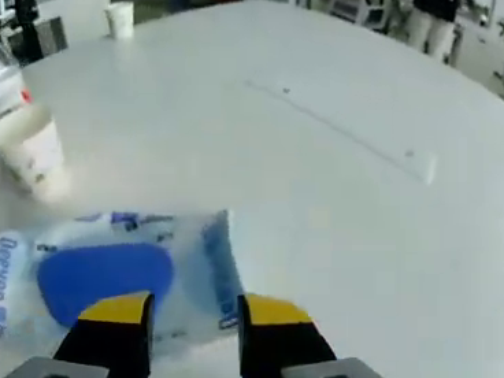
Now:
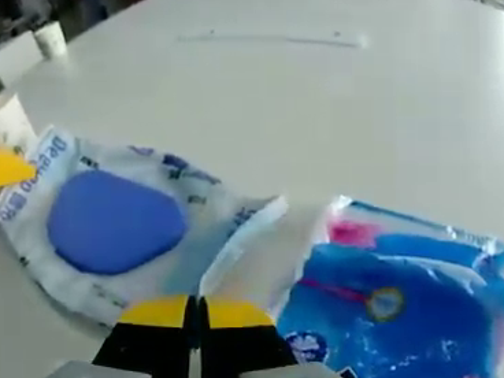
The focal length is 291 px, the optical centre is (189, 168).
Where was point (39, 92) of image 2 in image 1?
[87, 79]
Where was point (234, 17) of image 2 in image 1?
[314, 77]
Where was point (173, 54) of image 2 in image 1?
[237, 104]
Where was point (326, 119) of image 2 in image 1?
[353, 281]
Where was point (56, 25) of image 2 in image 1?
[130, 4]
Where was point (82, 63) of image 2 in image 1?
[142, 61]
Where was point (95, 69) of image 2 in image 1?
[152, 81]
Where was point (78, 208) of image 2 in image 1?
[85, 286]
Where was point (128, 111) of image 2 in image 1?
[167, 170]
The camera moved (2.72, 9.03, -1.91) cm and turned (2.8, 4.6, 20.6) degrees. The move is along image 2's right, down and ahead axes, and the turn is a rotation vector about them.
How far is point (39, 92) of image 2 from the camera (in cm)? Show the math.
Match in image 1: (87, 79)
Lens distortion: too large to triangulate
Depth by eye ≈ 47.2 cm
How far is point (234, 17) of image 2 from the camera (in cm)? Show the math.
Match in image 1: (314, 77)
Lens distortion: too large to triangulate
Depth by eye ≈ 47.9 cm
